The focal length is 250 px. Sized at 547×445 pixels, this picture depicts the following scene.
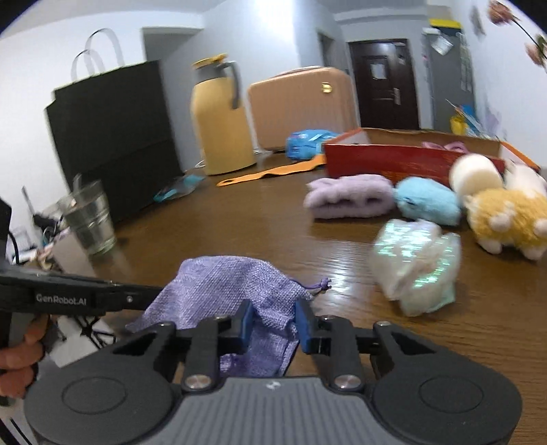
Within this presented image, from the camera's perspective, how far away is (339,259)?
0.720 ft

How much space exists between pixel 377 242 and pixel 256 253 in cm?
12.6

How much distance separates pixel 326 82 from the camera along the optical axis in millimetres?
550

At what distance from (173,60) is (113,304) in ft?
14.300

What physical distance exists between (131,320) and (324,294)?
0.538ft

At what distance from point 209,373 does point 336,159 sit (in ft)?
1.140

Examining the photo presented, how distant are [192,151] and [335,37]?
10.435ft

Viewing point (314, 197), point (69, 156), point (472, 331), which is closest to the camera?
point (472, 331)

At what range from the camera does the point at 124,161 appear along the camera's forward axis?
1.421 feet

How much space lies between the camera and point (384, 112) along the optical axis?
12.650 feet

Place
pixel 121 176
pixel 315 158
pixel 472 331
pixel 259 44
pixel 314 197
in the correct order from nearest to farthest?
1. pixel 472 331
2. pixel 314 197
3. pixel 121 176
4. pixel 315 158
5. pixel 259 44

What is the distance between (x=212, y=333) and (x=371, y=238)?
7.84 inches

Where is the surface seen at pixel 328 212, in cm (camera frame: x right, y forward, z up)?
(6.1, 28.2, 3.9)

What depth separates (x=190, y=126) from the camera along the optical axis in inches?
138.82

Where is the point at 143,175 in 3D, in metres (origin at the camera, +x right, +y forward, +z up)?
(-0.279, 0.477, 0.154)

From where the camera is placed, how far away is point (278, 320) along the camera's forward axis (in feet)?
0.433

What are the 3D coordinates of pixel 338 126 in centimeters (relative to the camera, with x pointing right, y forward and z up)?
(16.9, 60.4, 31.8)

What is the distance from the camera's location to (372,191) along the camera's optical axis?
0.255 meters

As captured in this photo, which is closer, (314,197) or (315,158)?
(314,197)

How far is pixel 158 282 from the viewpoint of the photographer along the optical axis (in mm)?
239

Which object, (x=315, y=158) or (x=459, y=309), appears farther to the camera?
(x=315, y=158)

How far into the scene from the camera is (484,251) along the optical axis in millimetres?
181
